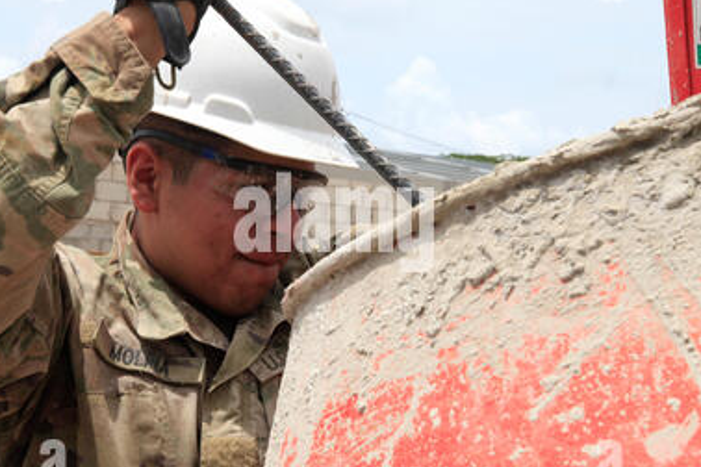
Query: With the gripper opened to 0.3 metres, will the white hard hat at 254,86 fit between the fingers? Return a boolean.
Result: true
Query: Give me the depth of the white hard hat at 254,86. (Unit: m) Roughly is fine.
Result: approximately 1.3 metres
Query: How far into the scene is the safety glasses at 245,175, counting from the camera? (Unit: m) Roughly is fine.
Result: approximately 1.2 metres
